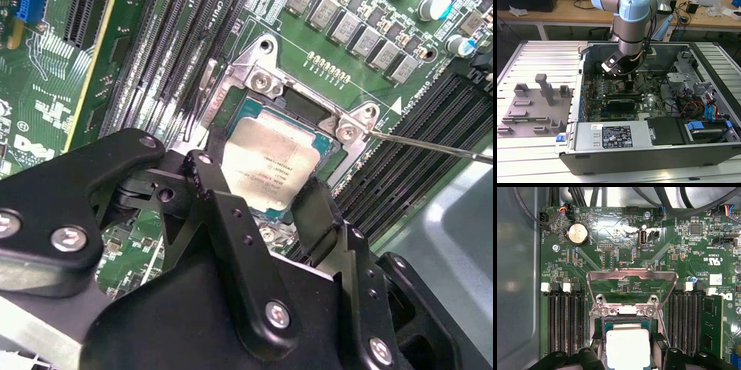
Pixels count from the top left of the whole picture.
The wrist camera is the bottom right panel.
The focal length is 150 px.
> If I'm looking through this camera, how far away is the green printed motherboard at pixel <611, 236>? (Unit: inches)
~6.3in
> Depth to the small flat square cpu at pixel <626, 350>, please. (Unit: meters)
~0.140m
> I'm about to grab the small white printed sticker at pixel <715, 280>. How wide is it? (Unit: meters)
~0.014m
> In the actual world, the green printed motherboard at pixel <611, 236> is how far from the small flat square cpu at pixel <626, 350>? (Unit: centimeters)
~11.5cm
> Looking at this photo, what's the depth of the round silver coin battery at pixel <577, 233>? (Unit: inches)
~6.0in
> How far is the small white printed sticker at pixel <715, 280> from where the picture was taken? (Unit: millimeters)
~160mm
